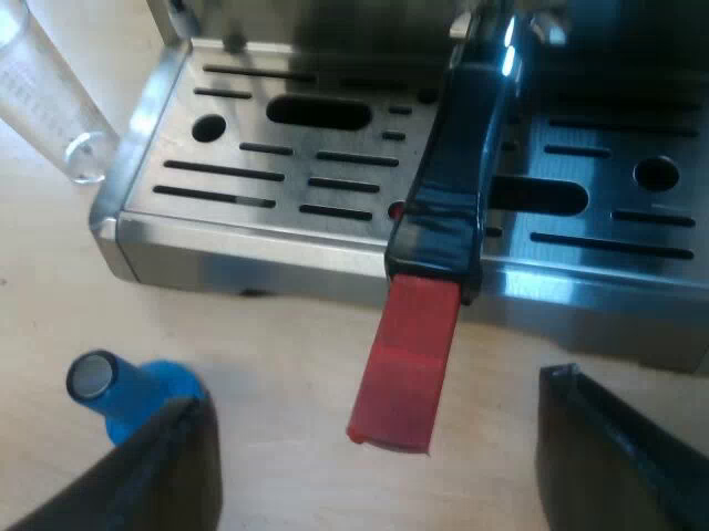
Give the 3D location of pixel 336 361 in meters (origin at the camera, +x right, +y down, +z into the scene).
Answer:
(-0.015, 0.044, 0.351)

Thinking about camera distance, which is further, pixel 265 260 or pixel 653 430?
pixel 265 260

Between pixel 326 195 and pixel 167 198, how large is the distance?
0.08 metres

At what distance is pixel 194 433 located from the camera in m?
0.11

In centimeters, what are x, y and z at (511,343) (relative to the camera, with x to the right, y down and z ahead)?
(7.4, 3.3, 34.1)

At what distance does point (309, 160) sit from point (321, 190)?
1.9 cm

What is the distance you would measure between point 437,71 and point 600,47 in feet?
0.26

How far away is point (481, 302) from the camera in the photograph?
1.010 ft

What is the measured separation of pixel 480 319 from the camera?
32.0cm

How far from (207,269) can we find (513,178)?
6.18 inches

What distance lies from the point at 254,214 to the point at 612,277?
0.548ft

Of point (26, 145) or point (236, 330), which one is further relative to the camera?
point (26, 145)

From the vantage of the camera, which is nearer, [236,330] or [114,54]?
[236,330]

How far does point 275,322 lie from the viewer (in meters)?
0.37

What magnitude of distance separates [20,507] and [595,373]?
295 millimetres

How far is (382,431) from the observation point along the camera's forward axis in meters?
0.17

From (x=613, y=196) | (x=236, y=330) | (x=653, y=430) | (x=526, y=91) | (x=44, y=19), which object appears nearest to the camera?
(x=653, y=430)

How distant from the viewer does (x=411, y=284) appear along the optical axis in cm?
19.0

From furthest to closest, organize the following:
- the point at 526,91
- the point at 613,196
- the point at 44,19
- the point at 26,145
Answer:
the point at 44,19
the point at 26,145
the point at 526,91
the point at 613,196

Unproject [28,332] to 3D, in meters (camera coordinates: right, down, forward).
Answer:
(-0.191, 0.031, 0.387)

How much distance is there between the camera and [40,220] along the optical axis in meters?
0.42

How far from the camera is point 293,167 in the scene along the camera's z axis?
1.111 ft

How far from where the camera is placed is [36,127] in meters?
0.38
